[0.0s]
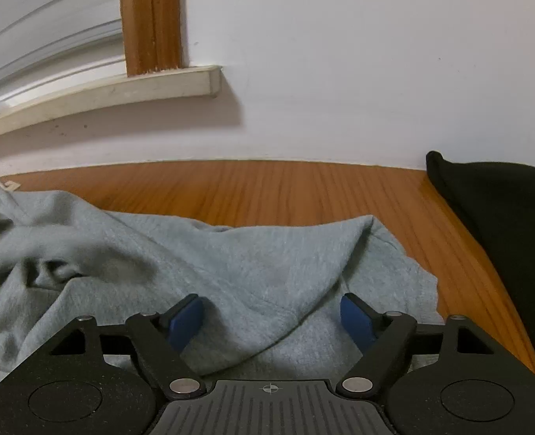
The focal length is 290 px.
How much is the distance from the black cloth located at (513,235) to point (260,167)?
~10.5 inches.

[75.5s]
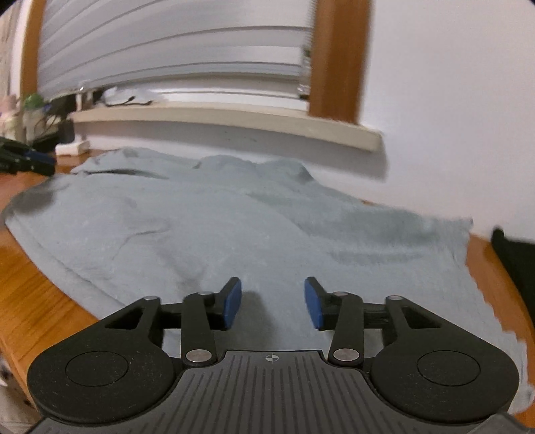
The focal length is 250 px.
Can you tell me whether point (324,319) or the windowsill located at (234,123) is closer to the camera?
Point (324,319).

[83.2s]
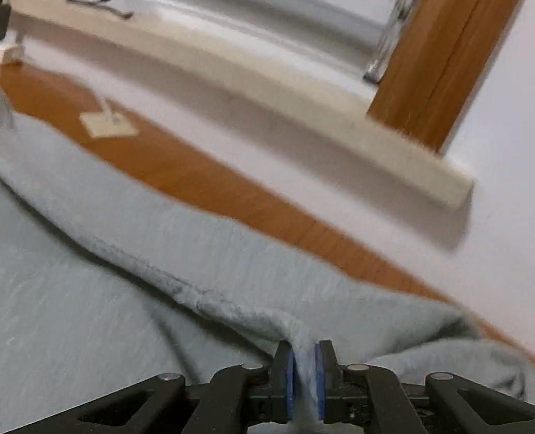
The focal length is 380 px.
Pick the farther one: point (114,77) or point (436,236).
Point (114,77).

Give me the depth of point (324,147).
~14.5 inches.

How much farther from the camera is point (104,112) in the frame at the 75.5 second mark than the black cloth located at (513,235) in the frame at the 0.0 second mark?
10.6 inches.

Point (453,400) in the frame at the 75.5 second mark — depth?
~1.3 inches.

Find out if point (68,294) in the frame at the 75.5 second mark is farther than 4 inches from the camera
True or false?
True.

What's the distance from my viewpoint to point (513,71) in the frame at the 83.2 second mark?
~10.2 inches.

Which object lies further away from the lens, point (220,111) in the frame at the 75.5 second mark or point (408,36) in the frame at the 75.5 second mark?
Point (220,111) in the frame at the 75.5 second mark.

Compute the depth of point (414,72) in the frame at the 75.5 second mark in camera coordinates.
~10.1 inches.

